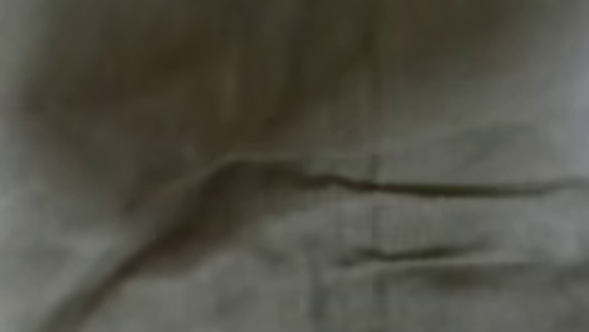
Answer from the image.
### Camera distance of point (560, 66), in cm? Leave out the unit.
11.7

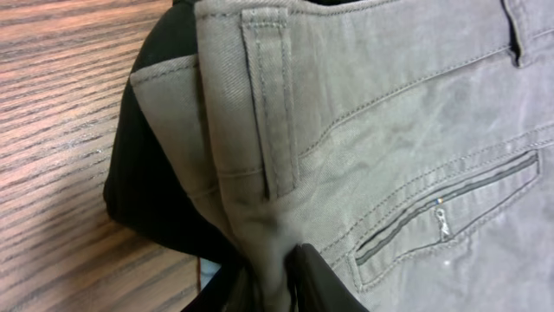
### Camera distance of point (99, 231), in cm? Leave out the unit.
10.9

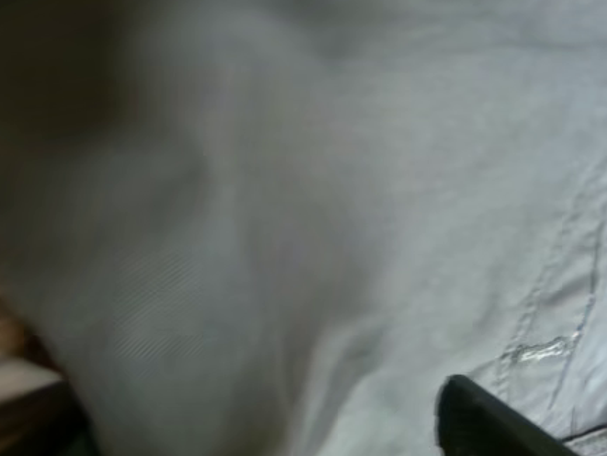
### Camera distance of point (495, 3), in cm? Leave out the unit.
11.5

